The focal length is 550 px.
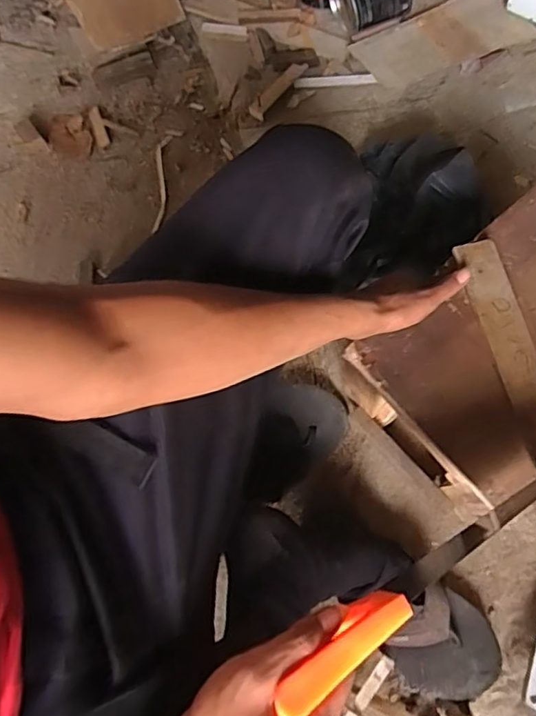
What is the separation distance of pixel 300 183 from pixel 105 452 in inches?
10.13

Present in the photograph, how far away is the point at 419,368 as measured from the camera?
0.539m

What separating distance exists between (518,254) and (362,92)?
0.521 m

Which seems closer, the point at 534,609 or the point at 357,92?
the point at 534,609

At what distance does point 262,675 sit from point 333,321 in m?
0.247

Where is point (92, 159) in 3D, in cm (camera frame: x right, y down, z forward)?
(-29.0, -36.0, 99.1)

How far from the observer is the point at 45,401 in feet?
1.103

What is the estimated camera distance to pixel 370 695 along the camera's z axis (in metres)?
0.691

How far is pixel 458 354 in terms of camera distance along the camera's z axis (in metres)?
0.536

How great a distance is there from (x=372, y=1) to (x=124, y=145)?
0.520 m

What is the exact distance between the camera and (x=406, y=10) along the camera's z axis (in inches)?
35.23

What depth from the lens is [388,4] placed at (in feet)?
2.888

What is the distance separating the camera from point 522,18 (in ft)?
2.921

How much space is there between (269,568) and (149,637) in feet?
0.698

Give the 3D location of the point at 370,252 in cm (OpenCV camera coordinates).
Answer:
(15.6, -15.9, 76.6)

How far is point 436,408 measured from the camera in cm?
52.3

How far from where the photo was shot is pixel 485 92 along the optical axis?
0.866 m

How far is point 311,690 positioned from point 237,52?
0.980 metres

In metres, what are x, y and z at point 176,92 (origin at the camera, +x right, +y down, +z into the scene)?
(-0.158, -0.502, 0.998)
